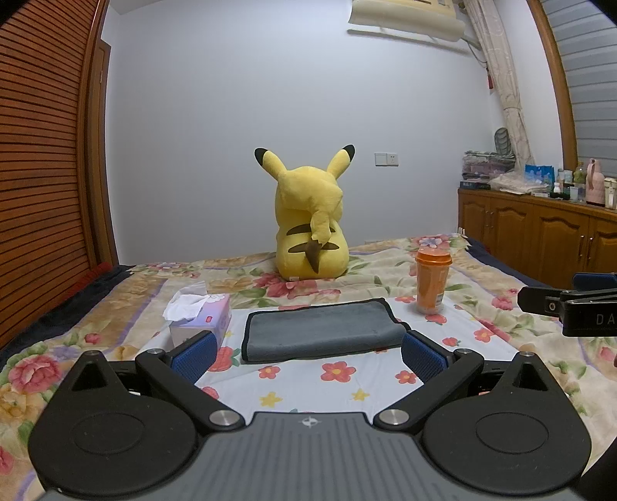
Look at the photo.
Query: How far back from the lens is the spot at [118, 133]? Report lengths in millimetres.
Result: 1510 mm
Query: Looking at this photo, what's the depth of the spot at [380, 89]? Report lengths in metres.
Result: 1.660 m
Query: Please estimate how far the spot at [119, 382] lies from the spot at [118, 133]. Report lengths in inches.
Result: 85.4 in
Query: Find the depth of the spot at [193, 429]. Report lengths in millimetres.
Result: 53 mm
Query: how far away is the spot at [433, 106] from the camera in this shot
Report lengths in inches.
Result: 67.5 in
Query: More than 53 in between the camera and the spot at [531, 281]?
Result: no
